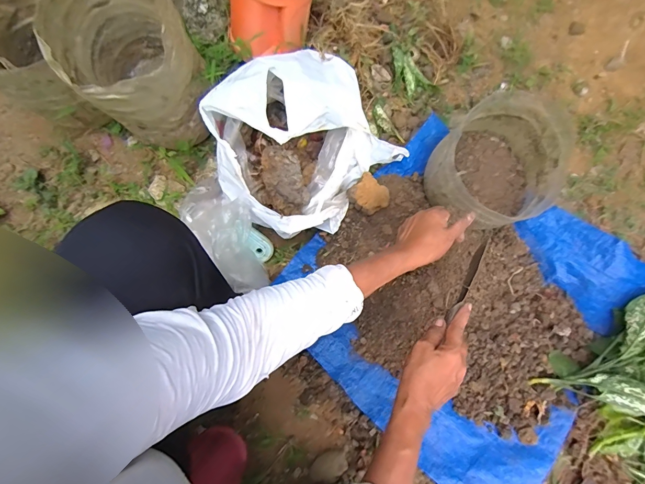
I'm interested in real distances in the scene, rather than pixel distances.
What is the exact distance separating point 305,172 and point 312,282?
1.043 ft

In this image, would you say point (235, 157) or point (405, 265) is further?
point (235, 157)

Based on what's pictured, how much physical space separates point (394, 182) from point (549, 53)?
423 mm

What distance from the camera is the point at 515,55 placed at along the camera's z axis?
0.689 metres

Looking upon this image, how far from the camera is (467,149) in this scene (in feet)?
2.029

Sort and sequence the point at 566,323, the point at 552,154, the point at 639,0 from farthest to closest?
the point at 639,0, the point at 566,323, the point at 552,154

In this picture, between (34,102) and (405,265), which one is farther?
(34,102)

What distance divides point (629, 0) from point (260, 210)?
2.717 feet

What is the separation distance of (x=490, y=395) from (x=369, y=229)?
1.183ft

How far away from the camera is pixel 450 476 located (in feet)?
1.856

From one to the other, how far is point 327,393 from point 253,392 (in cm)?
14.0

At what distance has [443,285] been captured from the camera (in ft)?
2.006

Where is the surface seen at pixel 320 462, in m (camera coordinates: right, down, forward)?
(-0.004, 0.395, 0.603)

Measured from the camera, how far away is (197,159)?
71.6cm

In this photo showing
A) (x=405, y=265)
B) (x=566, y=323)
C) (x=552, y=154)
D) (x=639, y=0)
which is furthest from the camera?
(x=639, y=0)

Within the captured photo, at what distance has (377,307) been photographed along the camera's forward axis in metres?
0.621

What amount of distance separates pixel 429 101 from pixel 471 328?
0.443 meters

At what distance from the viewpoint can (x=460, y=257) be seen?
615mm

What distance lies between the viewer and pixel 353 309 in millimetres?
394

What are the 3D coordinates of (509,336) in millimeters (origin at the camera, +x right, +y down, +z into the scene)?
(330, 167, 592)

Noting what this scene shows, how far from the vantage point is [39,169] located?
2.317 ft

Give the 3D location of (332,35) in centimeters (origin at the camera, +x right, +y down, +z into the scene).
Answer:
(2.0, -39.8, 66.1)
